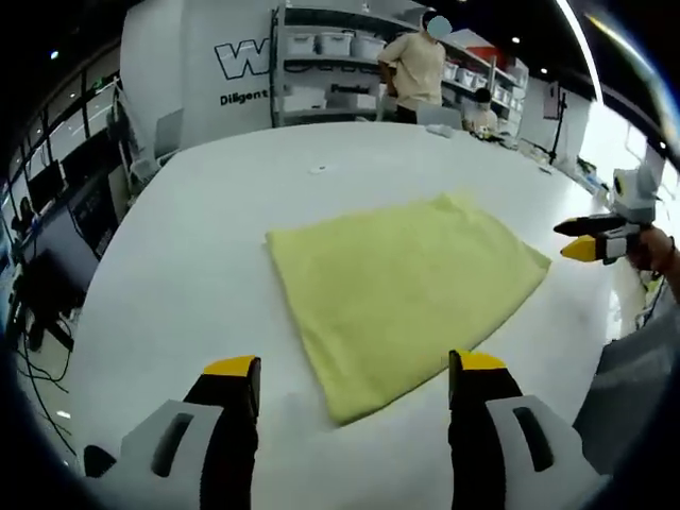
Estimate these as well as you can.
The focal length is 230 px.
- extra depth of the counter located at (191, 234) over the cloth located at (404, 292): 6.4 centimetres
- extra depth of the surface at (276, 186) over the surface at (327, 427): 26.1 centimetres
- extra depth of the surface at (417, 211) over the surface at (300, 273): 10.1 centimetres
- d(the cloth located at (404, 292), the surface at (327, 427)): 14.2 centimetres
- the surface at (183, 253) distance from viewpoint: 24.7 centimetres
- the surface at (449, 104) depth (from camera): 263.2 centimetres
- the surface at (306, 65) depth: 183.9 centimetres
- the counter located at (191, 234) to the surface at (300, 273) straight line: 19.5 centimetres
